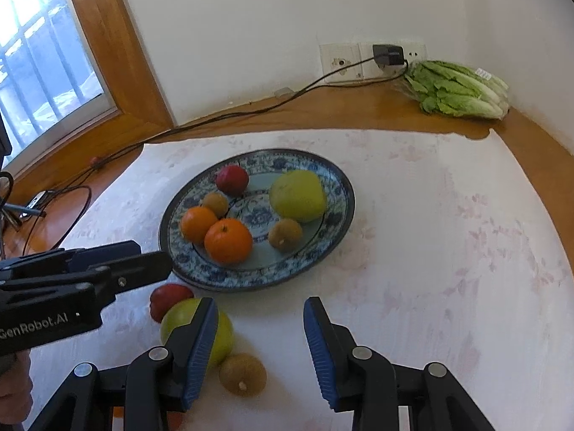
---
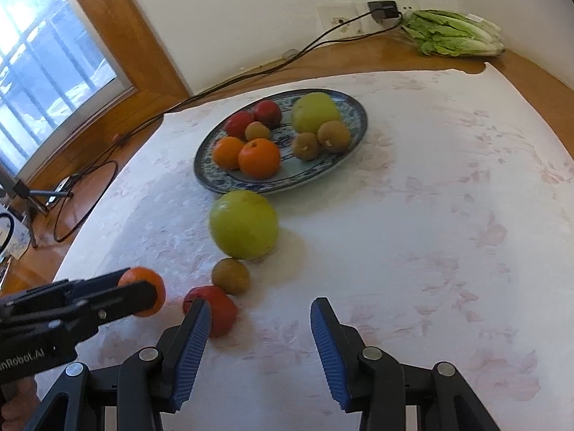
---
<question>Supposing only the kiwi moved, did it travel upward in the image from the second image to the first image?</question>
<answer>No</answer>
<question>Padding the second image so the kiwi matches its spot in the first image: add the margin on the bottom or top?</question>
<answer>Top</answer>
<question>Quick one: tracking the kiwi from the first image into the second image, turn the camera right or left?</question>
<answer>Right</answer>
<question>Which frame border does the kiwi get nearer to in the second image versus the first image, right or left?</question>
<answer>Right</answer>
